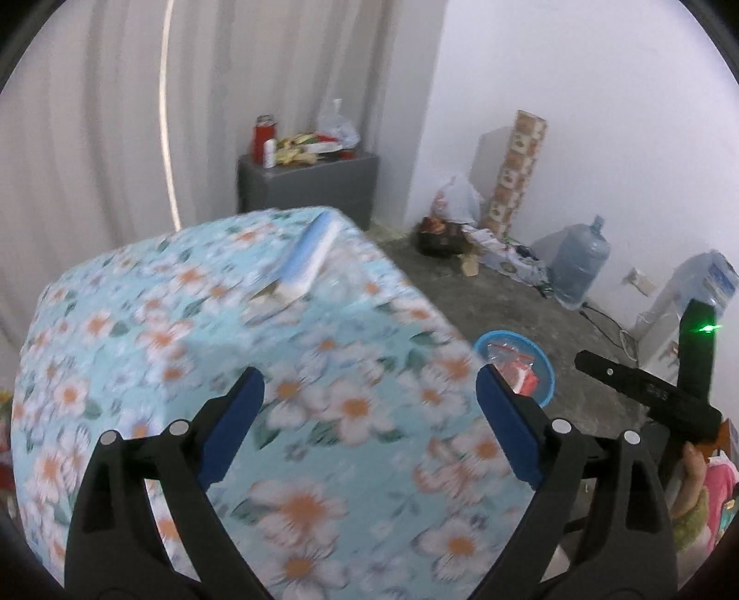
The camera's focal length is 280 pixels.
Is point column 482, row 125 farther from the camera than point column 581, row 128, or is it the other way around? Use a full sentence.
Of point column 482, row 125 and point column 581, row 128, the more distant from the viewpoint is point column 482, row 125.
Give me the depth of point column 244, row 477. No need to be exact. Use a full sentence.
Relative to the camera, point column 244, row 477 sits at a depth of 7 inches.
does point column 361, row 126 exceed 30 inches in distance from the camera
Yes.
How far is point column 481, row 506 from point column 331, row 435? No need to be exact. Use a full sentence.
The vector from point column 481, row 506 to point column 331, row 435 has a length of 6 inches.
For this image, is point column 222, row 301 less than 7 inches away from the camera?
No.
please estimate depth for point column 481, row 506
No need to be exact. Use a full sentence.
The distance between the lens and point column 481, row 506 is 7 inches.
